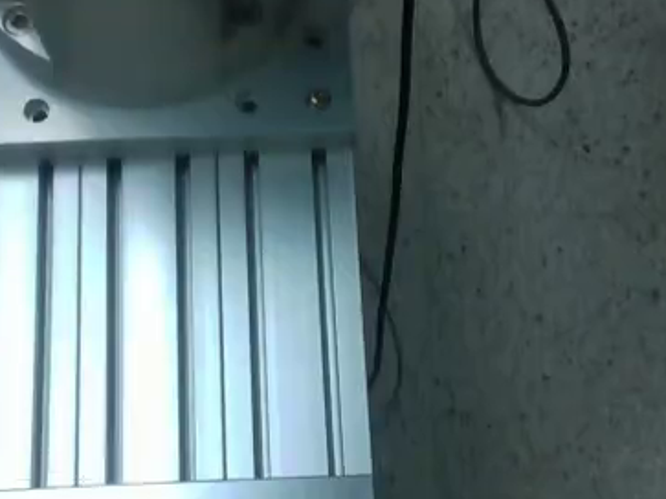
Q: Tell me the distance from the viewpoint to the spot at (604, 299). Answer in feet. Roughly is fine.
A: 4 ft.
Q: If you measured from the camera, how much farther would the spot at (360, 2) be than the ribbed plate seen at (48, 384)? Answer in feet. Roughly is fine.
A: 3 ft.
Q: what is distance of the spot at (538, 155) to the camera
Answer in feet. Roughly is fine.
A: 4 ft.
